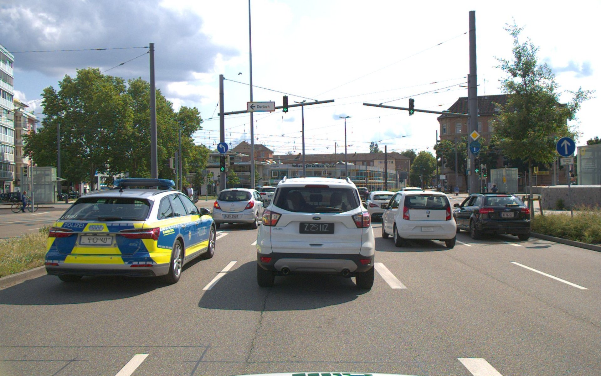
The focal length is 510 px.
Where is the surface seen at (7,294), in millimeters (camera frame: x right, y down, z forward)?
(-4202, 1468, 7134)

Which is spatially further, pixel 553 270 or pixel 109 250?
pixel 553 270

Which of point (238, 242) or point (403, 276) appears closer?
point (403, 276)

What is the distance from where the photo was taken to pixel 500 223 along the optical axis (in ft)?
49.3

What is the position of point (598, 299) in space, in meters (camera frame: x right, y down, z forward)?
(4.19, 1.55, 7.22)

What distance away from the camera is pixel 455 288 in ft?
26.0

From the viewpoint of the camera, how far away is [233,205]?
1845 cm

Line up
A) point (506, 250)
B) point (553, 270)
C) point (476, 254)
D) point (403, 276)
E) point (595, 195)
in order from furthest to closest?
point (595, 195) > point (506, 250) > point (476, 254) > point (553, 270) > point (403, 276)

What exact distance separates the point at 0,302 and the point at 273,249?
3703mm

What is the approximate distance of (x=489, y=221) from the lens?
15.4 metres

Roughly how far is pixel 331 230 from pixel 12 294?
4604 mm

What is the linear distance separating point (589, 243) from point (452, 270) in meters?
6.33

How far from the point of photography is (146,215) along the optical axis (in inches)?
284

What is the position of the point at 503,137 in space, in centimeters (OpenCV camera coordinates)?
(797, -183, 2036)

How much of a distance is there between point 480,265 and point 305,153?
66080 mm

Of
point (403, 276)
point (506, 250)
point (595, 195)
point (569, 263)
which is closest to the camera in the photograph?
point (403, 276)

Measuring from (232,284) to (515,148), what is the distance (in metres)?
14.8

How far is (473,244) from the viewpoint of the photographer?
46.4ft

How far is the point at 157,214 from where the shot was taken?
24.5ft

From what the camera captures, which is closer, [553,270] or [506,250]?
[553,270]

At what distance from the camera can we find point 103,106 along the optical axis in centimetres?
7409

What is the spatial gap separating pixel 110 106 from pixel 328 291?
7480 cm

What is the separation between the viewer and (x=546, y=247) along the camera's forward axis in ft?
44.5
